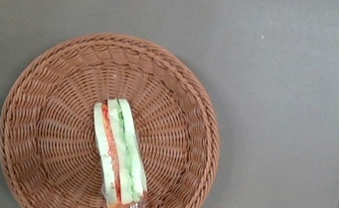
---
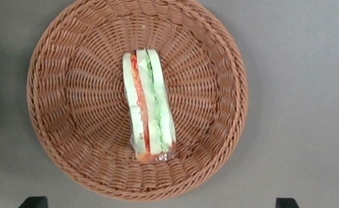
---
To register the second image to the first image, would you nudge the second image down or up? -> down
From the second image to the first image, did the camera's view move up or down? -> up
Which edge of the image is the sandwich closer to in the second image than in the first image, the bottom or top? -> top
